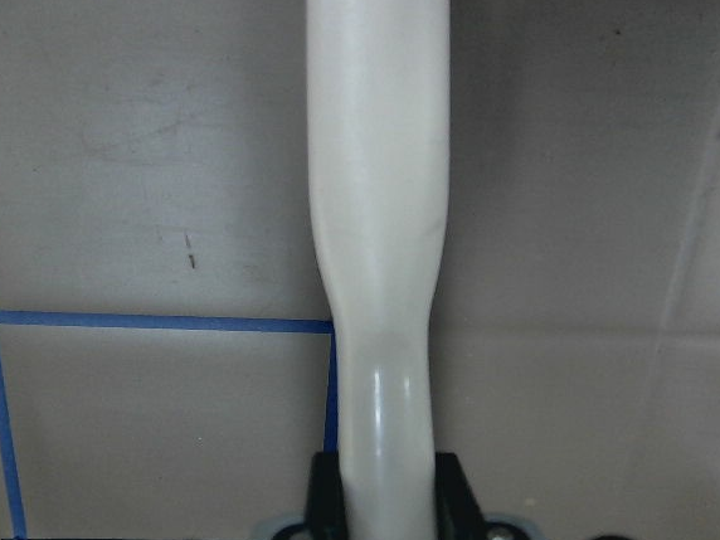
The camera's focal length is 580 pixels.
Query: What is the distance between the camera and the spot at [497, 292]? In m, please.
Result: 0.416 m
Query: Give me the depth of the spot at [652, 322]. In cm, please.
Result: 43.2 cm
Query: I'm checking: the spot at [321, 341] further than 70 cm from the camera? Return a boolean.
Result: False
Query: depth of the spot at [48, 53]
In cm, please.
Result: 34.6 cm
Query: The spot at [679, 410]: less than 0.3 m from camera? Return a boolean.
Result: False
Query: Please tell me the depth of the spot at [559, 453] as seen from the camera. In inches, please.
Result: 18.2 in
